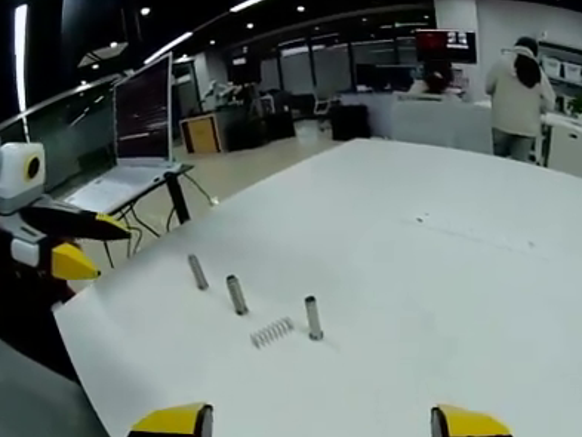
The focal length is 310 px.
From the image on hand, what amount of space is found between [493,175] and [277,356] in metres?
0.770

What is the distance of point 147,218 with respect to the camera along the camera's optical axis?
3126mm

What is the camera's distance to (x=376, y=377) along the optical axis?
275 mm

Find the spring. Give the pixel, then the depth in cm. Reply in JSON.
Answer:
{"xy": [273, 332], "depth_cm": 36.0}

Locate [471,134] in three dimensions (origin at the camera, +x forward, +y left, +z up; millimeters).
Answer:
(1133, -740, 388)

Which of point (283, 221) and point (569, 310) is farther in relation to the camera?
point (283, 221)

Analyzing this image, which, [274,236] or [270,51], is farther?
[270,51]

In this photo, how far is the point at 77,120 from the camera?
4622 millimetres

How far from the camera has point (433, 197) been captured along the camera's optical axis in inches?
25.26

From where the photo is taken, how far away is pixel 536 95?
1690 millimetres

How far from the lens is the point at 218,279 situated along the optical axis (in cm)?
48.6

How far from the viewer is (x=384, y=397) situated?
251 mm

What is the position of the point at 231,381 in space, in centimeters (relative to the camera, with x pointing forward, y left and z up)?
(30.0, 6.7, -17.2)

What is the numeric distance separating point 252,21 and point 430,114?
18.461 ft

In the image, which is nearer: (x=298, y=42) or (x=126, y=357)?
(x=126, y=357)

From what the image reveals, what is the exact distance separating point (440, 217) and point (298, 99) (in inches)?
220.55

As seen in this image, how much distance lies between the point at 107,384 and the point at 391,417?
13.63 inches

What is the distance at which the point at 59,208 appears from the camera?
0.922ft
